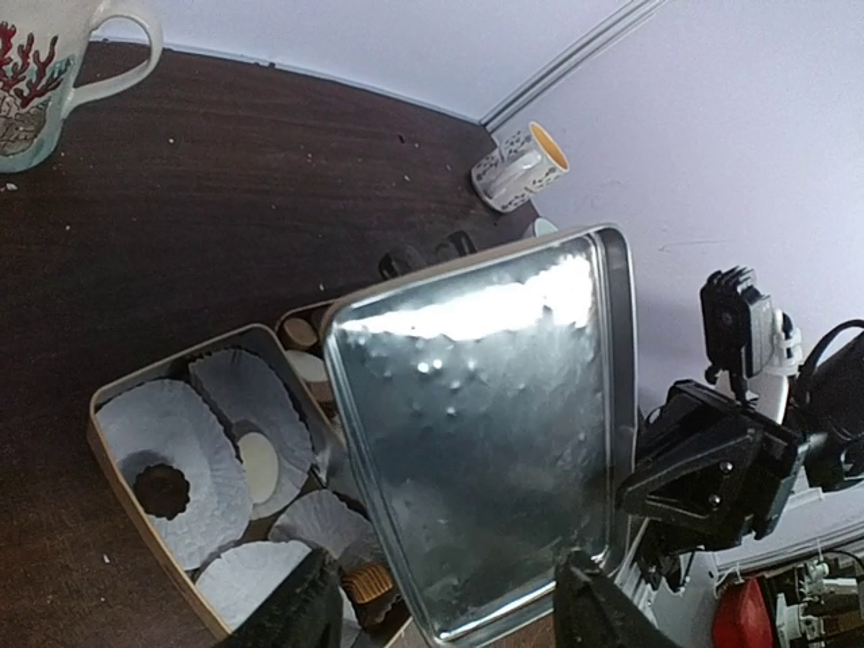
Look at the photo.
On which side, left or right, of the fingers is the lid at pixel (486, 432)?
right
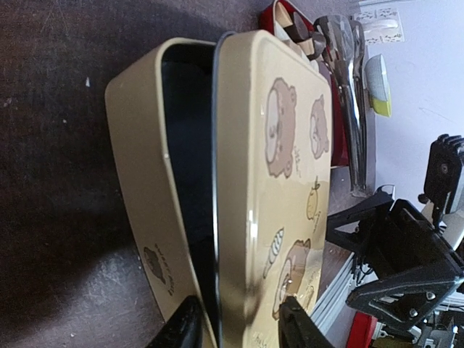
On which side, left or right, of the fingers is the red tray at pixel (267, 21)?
right
